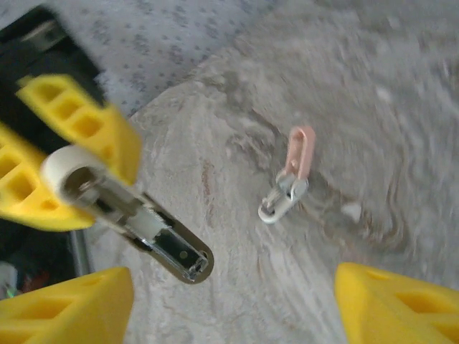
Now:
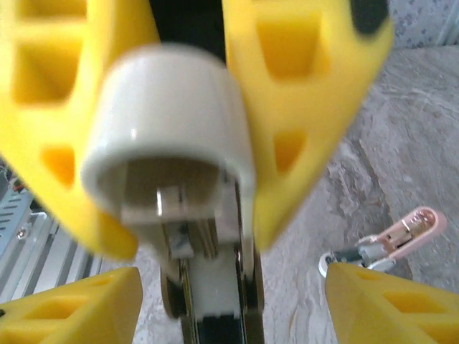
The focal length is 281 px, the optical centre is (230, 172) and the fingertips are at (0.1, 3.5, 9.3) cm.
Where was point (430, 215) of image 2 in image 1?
[300, 133]
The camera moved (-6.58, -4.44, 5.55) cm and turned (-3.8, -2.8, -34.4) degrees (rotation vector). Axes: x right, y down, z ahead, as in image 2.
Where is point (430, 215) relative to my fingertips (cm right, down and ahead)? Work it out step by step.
Same point in image 1: (300, 133)
Lens distortion: small
Corrected for the turn = (300, 133) rotated by (3.8, 2.8, 34.4) degrees = (330, 166)
Shift in x = 330 - 430 = -100 px
Pixels from centre = 330 - 230 = 100 px
Depth = (focal length · move right - pixels from centre · move ahead) / shift = (281 · (-6.58) - 100 · 5.55) / (-100) = (-1848.98 - 555) / (-100) = -2403.98 / (-100) = 24.0 cm
Right of the camera ≈ 17.3 cm
Down from the camera ≈ 3.7 cm
From the fingertips = (right, down, depth) - fingertips = (17.3, 3.7, 24.0) - (0.1, 3.5, 9.3) = (17.2, 0.2, 14.7) cm
Between the fingers? no
